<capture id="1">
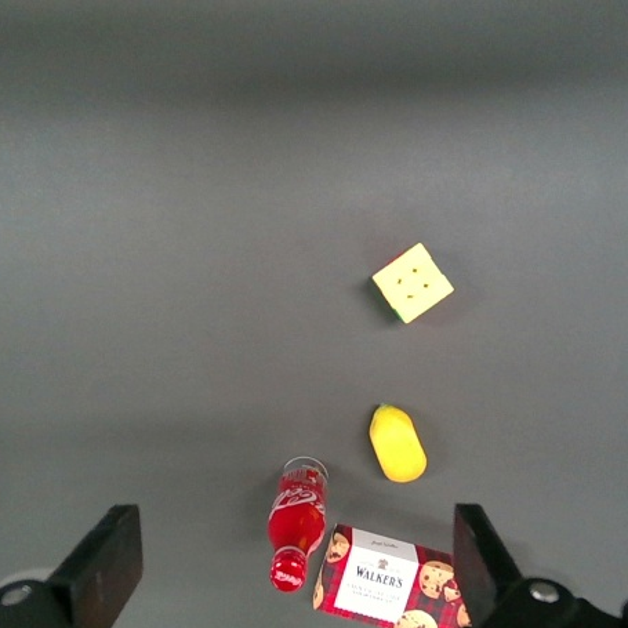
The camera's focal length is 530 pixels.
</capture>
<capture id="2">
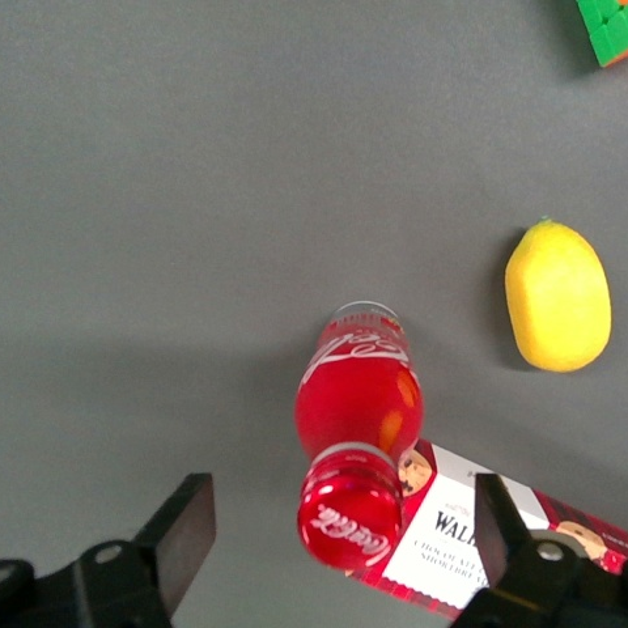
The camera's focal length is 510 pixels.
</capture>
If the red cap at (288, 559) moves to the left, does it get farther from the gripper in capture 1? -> Yes.
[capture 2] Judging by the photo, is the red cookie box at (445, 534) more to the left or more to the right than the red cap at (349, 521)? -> Right.
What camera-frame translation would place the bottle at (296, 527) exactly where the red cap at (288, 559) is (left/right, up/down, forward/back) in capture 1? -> Left 0.1 inches, then down 0.5 inches, then back 1.4 inches.
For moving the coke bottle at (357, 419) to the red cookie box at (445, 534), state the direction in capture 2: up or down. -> Down.
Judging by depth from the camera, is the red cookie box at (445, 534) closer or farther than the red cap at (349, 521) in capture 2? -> Farther.
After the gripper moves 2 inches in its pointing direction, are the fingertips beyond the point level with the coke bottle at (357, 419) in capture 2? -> Yes.
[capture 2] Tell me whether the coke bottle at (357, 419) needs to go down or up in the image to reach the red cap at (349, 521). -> Down.
